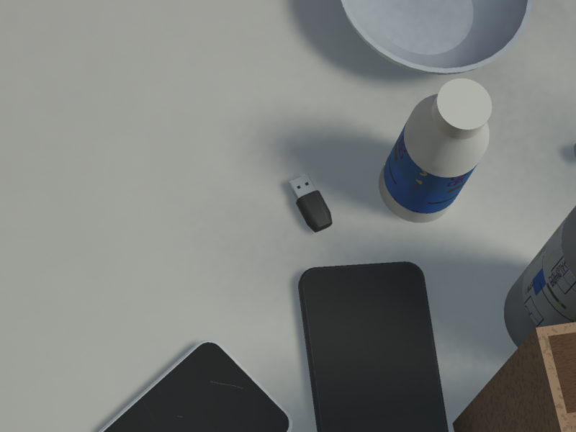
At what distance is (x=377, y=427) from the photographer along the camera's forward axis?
108.7 centimetres

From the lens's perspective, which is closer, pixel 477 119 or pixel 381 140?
pixel 477 119

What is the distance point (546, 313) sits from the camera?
1072 millimetres

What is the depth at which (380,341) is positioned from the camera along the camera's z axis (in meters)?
1.106

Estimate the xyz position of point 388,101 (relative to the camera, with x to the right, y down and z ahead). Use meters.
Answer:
(0.060, -0.068, 1.172)

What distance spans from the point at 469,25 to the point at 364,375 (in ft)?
0.775

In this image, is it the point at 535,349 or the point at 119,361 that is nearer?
the point at 535,349

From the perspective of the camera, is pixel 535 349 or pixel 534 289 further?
pixel 534 289

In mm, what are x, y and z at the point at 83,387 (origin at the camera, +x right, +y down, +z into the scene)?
(-112, 93, 1077)

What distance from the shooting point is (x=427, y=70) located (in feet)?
3.745

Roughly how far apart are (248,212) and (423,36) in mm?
159

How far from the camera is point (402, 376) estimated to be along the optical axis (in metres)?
1.100

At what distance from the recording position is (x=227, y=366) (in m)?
1.086

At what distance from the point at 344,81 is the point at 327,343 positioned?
0.168 metres

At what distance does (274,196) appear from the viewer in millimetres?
1137

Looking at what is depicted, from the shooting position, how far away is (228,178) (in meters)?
1.137

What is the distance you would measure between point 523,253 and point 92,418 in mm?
271
